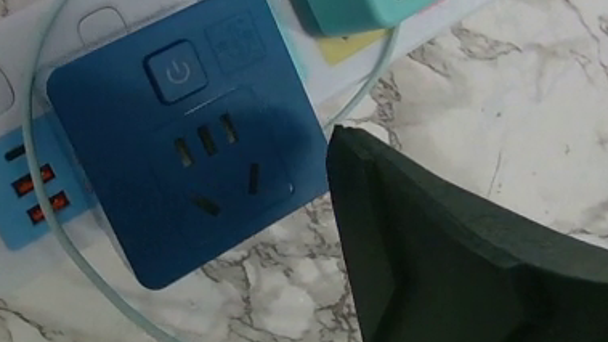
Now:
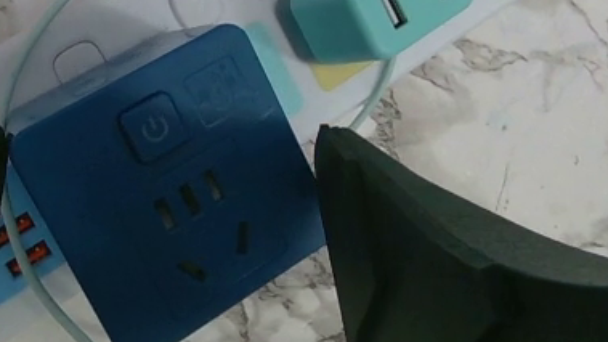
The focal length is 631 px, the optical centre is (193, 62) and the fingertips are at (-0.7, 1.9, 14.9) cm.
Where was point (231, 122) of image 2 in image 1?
[247, 72]
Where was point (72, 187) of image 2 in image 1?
[101, 117]
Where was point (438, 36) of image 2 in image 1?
[437, 15]
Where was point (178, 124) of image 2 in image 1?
[199, 69]
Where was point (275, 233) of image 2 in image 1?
[283, 177]
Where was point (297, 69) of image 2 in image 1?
[304, 44]
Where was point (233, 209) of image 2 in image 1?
[246, 152]
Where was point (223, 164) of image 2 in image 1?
[239, 110]
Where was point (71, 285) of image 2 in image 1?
[88, 233]
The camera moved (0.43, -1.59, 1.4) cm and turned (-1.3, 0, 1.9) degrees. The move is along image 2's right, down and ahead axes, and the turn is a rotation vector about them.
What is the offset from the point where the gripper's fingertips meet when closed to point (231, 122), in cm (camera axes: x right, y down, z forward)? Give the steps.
Same point in image 1: (247, 72)
Lens distortion: small
With the camera's turn undone = (247, 72) rotated by (1.3, 0, -1.9) degrees = (247, 56)
Disparity in y = 56 - 122 = -66 px
Pixels from centre = 56 - 62 = -6 px
Depth = (focal length · move down - pixels from centre · move ahead) / disparity = (631 · (-1.59) - (-6) · 1.4) / (-66) = (-1003.29 - (-8.4)) / (-66) = -994.89 / (-66) = 15.1 cm
Right of the camera = (x - centre x) · depth / focal length = (231 - 193) · 15.1 / 631 = 0.9 cm
Down from the camera = (y - centre y) · depth / focal length = (122 - 62) · 15.1 / 631 = 1.4 cm
Offset = (right, down, depth) - fingertips = (0.9, 1.4, 15.1) - (-0.7, 1.9, 14.9) = (1.6, -0.5, 0.2) cm
If I closed now, would that point be between the fingertips? yes
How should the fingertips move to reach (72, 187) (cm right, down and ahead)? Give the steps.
Same point in image 1: (101, 117)
Lens distortion: small
With the camera's turn undone = (101, 117) rotated by (1.3, 0, -1.9) degrees = (103, 106)
Disparity in y = 106 - 187 = -81 px
Pixels from centre = 106 - 62 = 44 px
Depth = (focal length · move down - pixels from centre · move ahead) / disparity = (631 · (-1.59) - 44 · 1.4) / (-81) = (-1003.29 - 61.6) / (-81) = -1064.89 / (-81) = 13.1 cm
Right of the camera = (x - centre x) · depth / focal length = (72 - 193) · 13.1 / 631 = -2.5 cm
Down from the camera = (y - centre y) · depth / focal length = (187 - 62) · 13.1 / 631 = 2.6 cm
Offset = (right, down, depth) - fingertips = (-2.5, 2.6, 13.1) - (-0.7, 1.9, 14.9) = (-1.8, 0.7, -1.8) cm
If I closed now, would that point be between the fingertips? yes
